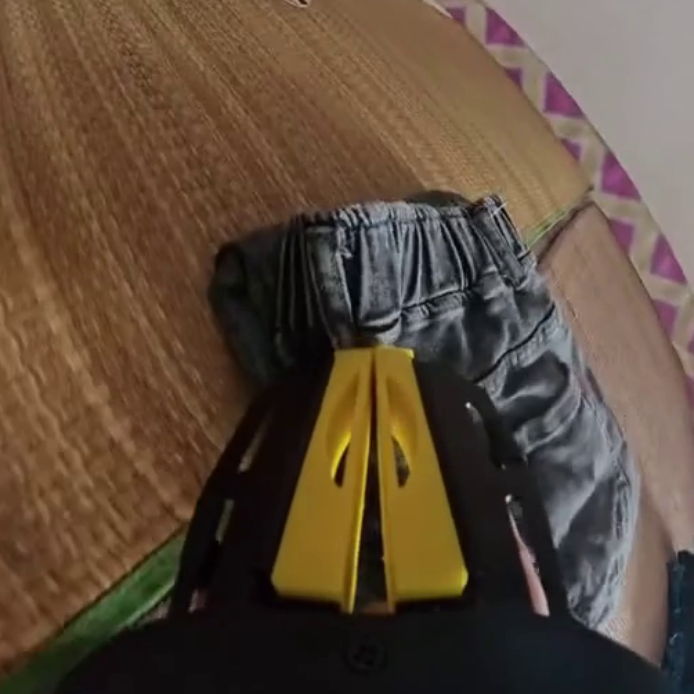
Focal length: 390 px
> How far is point x=373, y=0 from where the picture was taken? Use millimeters. Number only.
613
> what depth is point x=339, y=108 at
Use millimeters. Number only.
321
> Say the depth of point x=664, y=162. Use millimeters. Number only.
1041
